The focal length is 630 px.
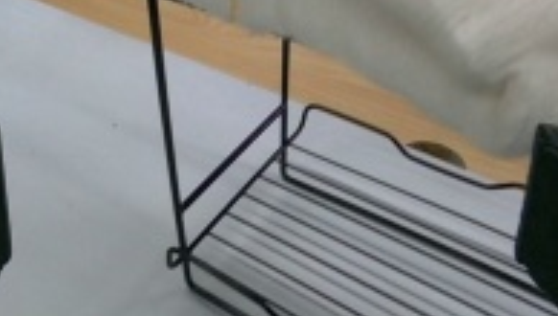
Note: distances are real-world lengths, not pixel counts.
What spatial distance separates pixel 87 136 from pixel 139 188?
70mm

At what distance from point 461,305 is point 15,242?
26.5cm

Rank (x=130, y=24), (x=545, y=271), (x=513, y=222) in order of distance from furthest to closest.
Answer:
1. (x=130, y=24)
2. (x=513, y=222)
3. (x=545, y=271)

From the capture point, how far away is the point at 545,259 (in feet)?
0.321

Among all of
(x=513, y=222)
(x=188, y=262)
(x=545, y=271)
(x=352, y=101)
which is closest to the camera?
(x=545, y=271)

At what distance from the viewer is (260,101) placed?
48.6 cm

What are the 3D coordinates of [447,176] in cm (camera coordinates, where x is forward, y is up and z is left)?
(43.6, -1.1, -11.1)

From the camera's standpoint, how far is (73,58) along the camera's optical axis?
0.526 m

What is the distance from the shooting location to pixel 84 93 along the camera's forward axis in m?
0.491

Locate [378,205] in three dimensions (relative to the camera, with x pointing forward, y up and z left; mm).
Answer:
(414, -29, -62)

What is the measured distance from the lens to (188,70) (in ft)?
1.687

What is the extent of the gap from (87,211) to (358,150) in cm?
19.1

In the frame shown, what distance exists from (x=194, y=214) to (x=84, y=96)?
0.513 ft

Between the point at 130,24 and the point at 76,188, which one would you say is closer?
the point at 76,188

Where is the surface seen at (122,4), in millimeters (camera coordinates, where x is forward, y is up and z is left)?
(624, 159, 163)

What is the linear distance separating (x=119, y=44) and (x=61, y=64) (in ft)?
0.179

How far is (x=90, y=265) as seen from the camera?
0.371 metres

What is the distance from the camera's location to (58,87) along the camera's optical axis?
0.494m

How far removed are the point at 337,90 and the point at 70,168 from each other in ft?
0.754

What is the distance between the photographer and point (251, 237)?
0.392m

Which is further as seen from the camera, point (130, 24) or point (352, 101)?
point (130, 24)

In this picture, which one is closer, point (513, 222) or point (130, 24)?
point (513, 222)

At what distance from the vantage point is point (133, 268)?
0.371 meters
